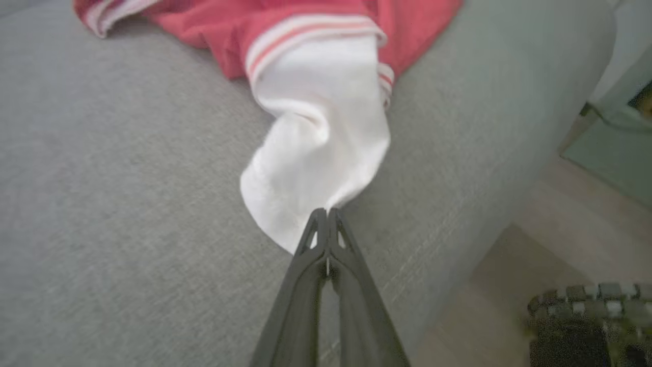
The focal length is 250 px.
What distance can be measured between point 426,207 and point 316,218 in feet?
0.249

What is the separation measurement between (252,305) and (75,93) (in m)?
0.164

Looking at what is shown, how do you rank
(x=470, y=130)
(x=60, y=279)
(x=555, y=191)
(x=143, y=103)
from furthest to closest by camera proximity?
(x=555, y=191) > (x=470, y=130) > (x=143, y=103) > (x=60, y=279)

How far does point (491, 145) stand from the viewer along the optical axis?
172mm

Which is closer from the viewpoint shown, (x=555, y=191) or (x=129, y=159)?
(x=129, y=159)

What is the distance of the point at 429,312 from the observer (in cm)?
13.0

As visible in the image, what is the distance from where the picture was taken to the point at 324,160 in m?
0.105

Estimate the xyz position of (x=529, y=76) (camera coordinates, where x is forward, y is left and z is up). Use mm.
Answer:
(214, -183, 89)

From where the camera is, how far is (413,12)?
0.197m

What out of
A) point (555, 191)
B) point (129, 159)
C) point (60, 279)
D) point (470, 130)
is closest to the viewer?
point (60, 279)

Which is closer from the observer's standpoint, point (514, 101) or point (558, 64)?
point (514, 101)

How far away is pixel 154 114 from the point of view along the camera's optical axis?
0.449ft

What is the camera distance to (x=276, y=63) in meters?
0.104

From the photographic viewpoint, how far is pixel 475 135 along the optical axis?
170 mm

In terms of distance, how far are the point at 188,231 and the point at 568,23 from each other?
44.2 cm

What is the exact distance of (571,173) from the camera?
1.961 feet

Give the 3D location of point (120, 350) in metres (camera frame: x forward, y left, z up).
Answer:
(0.085, 0.073, -0.063)

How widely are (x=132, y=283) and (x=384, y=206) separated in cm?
11.6

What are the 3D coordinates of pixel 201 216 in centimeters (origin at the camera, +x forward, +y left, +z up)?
(11.1, 5.5, -1.8)

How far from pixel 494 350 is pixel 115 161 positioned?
1.750 feet

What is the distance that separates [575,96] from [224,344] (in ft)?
1.153

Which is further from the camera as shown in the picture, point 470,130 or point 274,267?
point 470,130

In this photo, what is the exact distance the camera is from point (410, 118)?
16.1 cm
